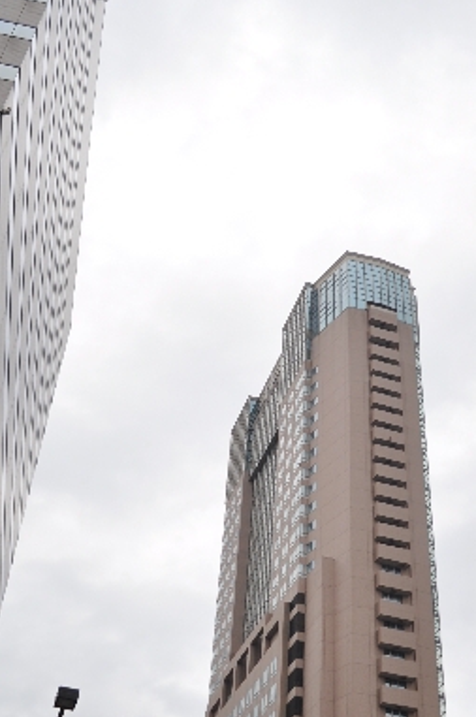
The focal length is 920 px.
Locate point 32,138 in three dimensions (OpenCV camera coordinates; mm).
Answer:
(-11773, -12555, 54624)

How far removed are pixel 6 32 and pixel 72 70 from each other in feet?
64.8

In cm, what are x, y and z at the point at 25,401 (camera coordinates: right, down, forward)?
(-1679, 350, 7318)

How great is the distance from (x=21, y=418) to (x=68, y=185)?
1979 cm

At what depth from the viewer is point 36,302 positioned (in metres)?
68.2

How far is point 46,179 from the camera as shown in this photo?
62.6 metres

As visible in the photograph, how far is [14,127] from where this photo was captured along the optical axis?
47736mm

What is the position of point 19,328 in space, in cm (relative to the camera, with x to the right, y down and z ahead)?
(-1448, -192, 6198)

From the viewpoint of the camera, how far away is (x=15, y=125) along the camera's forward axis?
48162 millimetres

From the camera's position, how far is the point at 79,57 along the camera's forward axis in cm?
7287

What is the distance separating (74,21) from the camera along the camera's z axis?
66479 millimetres

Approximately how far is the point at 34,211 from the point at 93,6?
27.4 m

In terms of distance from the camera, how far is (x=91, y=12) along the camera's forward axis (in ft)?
256

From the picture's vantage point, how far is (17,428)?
234 ft

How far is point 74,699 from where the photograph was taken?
69.0 feet

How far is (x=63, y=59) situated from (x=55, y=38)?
16.5ft
